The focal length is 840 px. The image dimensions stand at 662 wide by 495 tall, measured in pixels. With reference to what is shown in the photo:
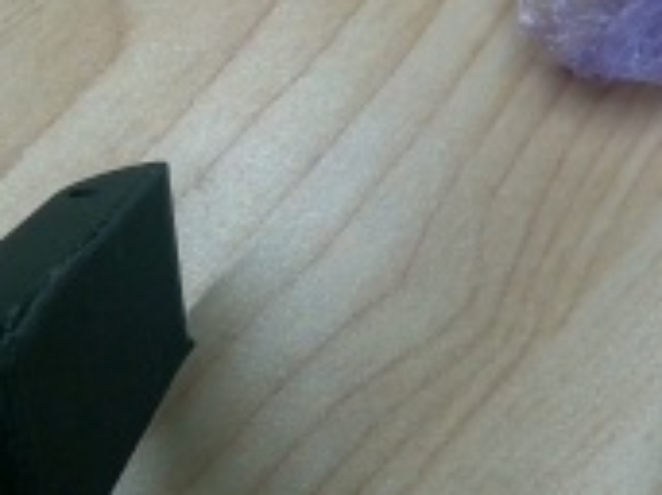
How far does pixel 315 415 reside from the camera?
0.327 feet

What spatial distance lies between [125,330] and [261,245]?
3.1 cm

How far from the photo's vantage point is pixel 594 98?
11.3 centimetres

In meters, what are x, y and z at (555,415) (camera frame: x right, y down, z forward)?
(0.026, 0.020, 0.096)

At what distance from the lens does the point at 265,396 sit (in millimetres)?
101

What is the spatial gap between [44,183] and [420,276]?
2.02 inches

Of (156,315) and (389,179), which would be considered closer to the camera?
(156,315)

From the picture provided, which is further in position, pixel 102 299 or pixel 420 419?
pixel 420 419

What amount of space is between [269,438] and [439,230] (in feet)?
0.108

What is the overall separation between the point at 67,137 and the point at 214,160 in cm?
2.1

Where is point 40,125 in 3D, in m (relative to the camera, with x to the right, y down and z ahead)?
(-0.039, -0.017, 0.120)

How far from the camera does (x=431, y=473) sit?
0.095 m

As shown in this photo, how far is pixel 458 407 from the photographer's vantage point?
0.322ft

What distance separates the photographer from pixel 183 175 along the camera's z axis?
4.50 inches

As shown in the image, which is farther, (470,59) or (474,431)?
(470,59)

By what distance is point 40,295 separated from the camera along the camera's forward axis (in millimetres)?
69

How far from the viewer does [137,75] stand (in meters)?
0.122

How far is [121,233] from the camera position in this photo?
80 mm

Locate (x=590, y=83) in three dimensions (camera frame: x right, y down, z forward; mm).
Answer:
(37, -23, 114)

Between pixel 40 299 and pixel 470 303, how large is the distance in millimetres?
53

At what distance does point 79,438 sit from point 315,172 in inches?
1.99
